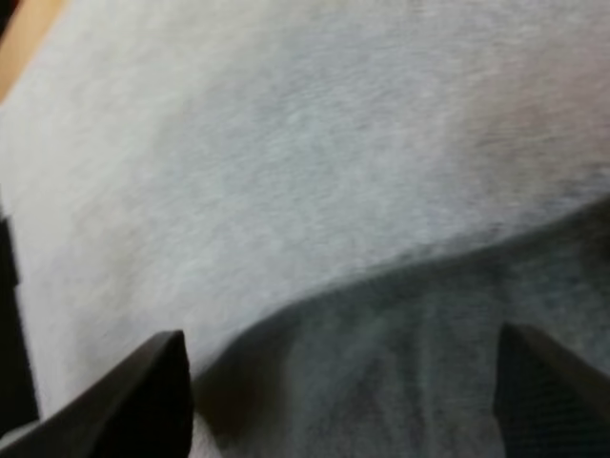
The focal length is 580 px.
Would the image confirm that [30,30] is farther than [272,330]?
Yes

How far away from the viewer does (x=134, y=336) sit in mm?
441

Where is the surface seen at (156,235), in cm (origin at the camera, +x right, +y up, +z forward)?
(-11.0, 0.2, 41.3)

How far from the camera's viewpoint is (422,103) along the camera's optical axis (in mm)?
249

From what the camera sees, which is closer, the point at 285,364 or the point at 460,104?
the point at 460,104

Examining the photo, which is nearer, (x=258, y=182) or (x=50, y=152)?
(x=258, y=182)

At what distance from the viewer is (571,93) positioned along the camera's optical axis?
20.5cm

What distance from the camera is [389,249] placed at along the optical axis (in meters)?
0.269

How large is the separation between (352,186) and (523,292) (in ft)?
0.317

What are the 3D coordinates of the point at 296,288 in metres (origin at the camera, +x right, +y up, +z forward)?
(-0.008, -0.028, 0.315)

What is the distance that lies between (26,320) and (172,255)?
0.893 ft

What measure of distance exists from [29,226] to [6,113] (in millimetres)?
111

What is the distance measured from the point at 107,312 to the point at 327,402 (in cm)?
24.1

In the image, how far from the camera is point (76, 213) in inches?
19.18

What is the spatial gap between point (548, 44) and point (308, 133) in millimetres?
126

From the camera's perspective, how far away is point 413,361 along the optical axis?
10.35 inches

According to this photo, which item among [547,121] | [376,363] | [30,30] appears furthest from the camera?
[30,30]

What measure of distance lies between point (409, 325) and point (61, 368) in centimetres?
39.2

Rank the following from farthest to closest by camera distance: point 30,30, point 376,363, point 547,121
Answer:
point 30,30
point 376,363
point 547,121

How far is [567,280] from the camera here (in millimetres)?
211

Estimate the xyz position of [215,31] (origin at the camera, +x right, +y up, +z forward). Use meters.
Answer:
(-0.056, 0.120, 0.341)

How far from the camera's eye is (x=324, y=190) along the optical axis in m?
0.295

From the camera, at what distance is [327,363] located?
0.299m
